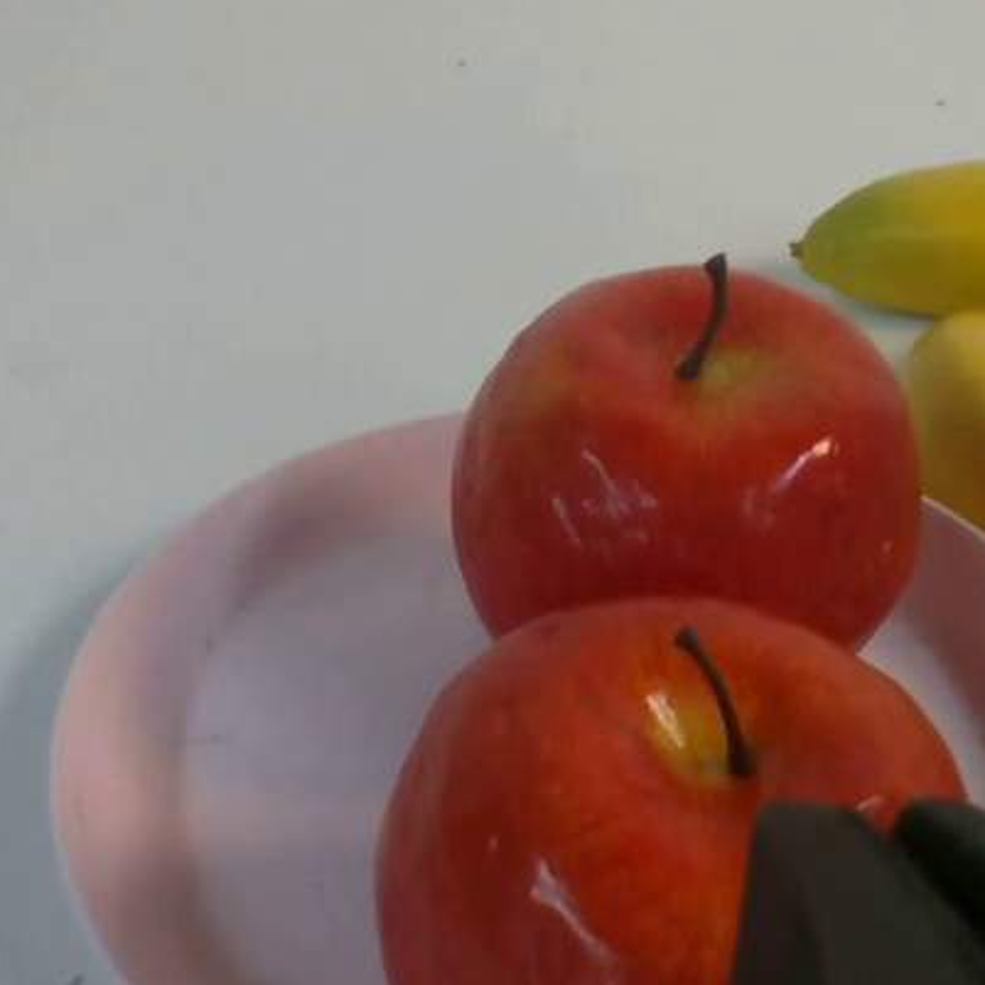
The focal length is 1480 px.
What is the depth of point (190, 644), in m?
0.30
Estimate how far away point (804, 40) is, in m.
0.50
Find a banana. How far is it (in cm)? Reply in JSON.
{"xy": [969, 234], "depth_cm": 36.0}
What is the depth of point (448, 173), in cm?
45.1
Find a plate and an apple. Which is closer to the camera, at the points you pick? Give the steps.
Plate: at (251, 686), depth ≈ 29.7 cm
Apple: at (689, 431), depth ≈ 22.7 cm
Comparison: 22.7 < 29.7
Closer to the camera: apple
